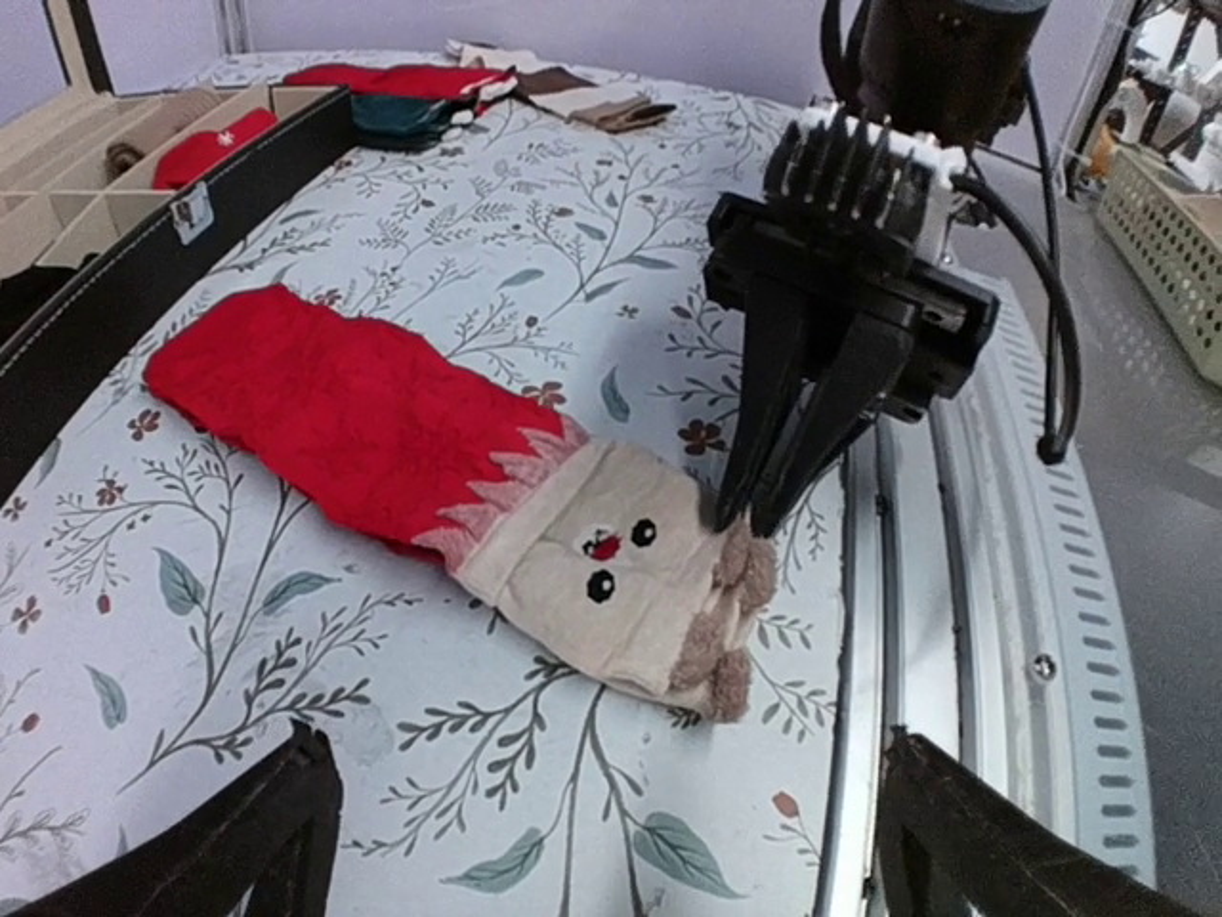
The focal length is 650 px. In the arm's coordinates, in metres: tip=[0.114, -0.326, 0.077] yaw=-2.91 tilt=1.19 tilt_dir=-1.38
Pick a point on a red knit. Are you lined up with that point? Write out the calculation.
Red knit: at (350, 405)
Going straight down, the gripper lands at: (578, 842)
Error right in the picture: about -0.085 m
Error up in the picture: about 0.133 m
Picture right, in the arm's axes = (cos(yaw), sin(yaw)) = (cos(-2.91), sin(-2.91)) = (-0.973, -0.230)
Picture up, in the arm's axes = (-sin(yaw), cos(yaw)) = (0.230, -0.973)
Move = error right * picture right + error up * picture up = -0.085 * (-0.973, -0.230) + 0.133 * (0.230, -0.973) = (0.113, -0.110) m
Goal = tip + move = (0.114, -0.326) + (0.113, -0.110) = (0.227, -0.436) m
Distance to move = sqrt(0.113^2 + (-0.110)^2) = 0.158 m
Lined up (within 0.02 m)? 0.158 >= 0.02, so no
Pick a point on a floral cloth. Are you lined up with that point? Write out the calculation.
Floral cloth: at (188, 610)
Going straight down, the gripper lands at: (578, 842)
Error right in the picture: about -0.126 m
Error up in the picture: about 0.054 m
Picture right, in the arm's axes = (cos(yaw), sin(yaw)) = (cos(-2.91), sin(-2.91)) = (-0.973, -0.230)
Picture up, in the arm's axes = (-sin(yaw), cos(yaw)) = (0.230, -0.973)
Move = error right * picture right + error up * picture up = -0.126 * (-0.973, -0.230) + 0.054 * (0.230, -0.973) = (0.135, -0.024) m
Goal = tip + move = (0.114, -0.326) + (0.135, -0.024) = (0.249, -0.350) m
Distance to move = sqrt(0.135^2 + (-0.024)^2) = 0.137 m
Lined up (within 0.02 m)? 0.137 >= 0.02, so no
